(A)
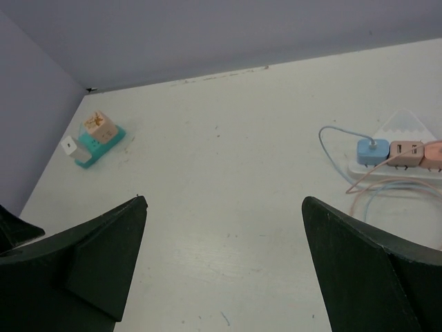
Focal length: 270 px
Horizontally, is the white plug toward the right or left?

Left

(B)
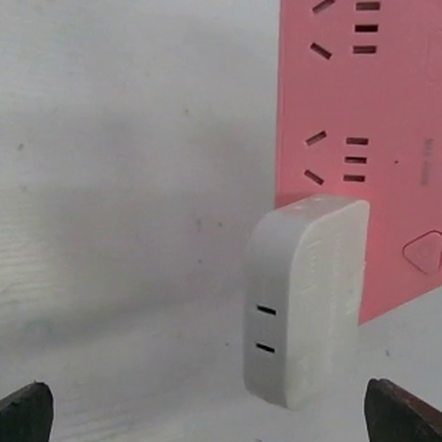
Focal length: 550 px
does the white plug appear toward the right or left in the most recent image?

Right

